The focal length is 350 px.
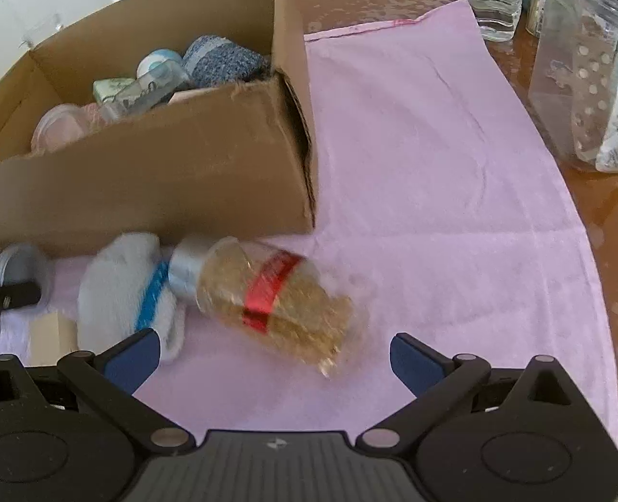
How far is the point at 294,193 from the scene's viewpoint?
0.17 m

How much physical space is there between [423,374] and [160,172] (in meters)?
0.13

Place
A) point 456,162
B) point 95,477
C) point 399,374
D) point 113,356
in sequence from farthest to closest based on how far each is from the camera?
point 456,162
point 399,374
point 113,356
point 95,477

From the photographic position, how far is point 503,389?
8.1cm

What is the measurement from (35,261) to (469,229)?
0.908 ft

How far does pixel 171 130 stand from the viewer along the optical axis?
0.12m

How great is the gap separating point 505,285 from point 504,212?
0.154 feet

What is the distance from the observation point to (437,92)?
24.7 centimetres

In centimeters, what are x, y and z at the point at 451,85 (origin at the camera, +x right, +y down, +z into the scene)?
(11.7, -13.2, 25.0)

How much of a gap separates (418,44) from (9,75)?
40.4cm

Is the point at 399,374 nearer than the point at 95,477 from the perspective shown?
No

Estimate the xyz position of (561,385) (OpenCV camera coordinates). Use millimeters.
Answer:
(64, 33, 69)

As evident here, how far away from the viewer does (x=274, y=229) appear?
0.20 metres

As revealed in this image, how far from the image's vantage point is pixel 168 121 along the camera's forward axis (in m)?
0.12

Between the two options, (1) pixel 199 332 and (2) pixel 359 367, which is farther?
(1) pixel 199 332

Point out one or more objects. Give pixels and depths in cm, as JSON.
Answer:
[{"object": "cardboard box", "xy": [173, 171], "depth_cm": 14.6}, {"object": "pink cloth", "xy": [423, 171], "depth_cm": 21.1}, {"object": "sock", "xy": [120, 291], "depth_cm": 16.2}]

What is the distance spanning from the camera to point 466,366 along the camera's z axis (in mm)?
86

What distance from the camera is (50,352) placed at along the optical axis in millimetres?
142
